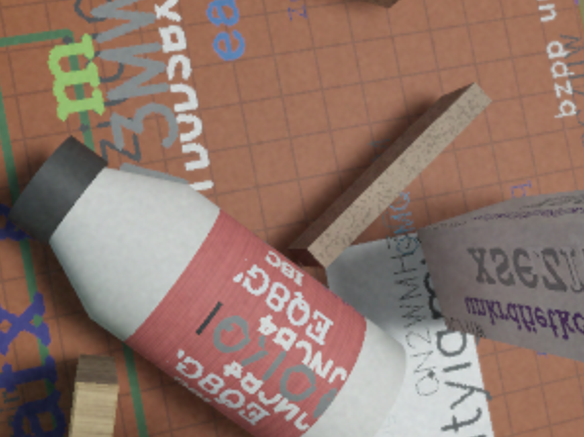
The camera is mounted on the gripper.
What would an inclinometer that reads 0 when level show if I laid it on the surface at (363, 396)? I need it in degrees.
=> 8°
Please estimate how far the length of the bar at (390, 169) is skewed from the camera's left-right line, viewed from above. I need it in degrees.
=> 44°
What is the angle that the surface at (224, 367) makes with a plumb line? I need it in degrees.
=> 58°
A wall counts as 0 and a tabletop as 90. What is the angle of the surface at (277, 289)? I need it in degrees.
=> 56°
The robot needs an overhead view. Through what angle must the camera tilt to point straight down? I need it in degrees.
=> 14°
